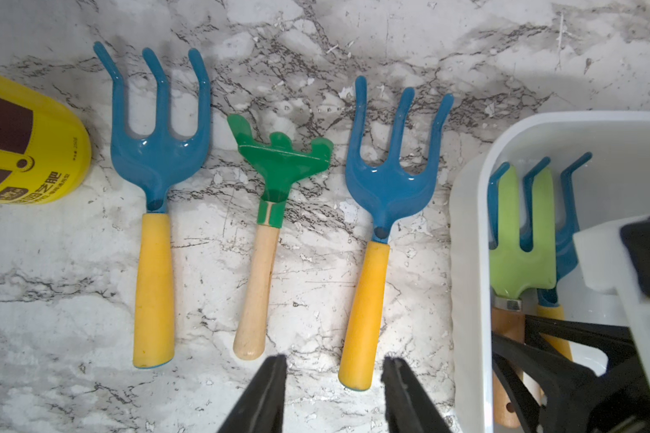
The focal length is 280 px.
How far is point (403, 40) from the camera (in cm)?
23.3
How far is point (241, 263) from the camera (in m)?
0.22
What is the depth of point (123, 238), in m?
0.22
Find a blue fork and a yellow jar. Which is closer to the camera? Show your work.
Blue fork: at (392, 193), depth ≈ 21.7 cm
Yellow jar: at (10, 151), depth ≈ 15.4 cm
Comparison: 15.4 < 21.7
Closer: yellow jar
